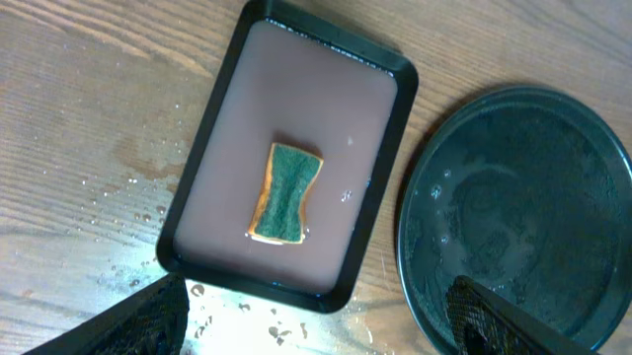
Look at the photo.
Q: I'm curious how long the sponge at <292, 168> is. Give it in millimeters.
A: 96 mm
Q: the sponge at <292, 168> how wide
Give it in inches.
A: 1.8 in
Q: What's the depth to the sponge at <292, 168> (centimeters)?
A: 31.8 cm
